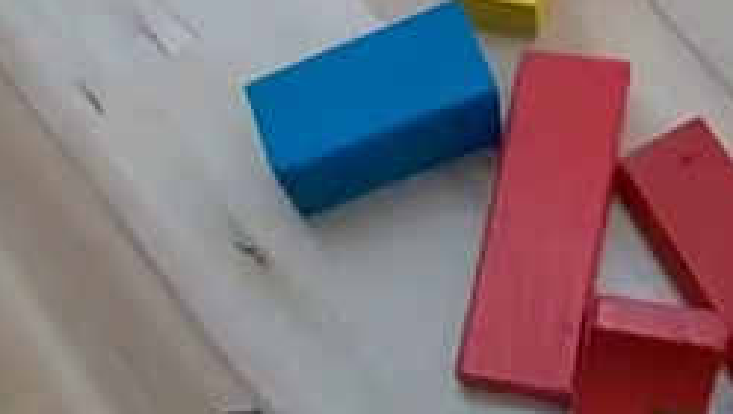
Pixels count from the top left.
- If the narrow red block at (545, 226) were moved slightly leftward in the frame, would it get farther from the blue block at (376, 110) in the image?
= no
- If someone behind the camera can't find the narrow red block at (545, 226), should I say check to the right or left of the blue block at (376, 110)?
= right
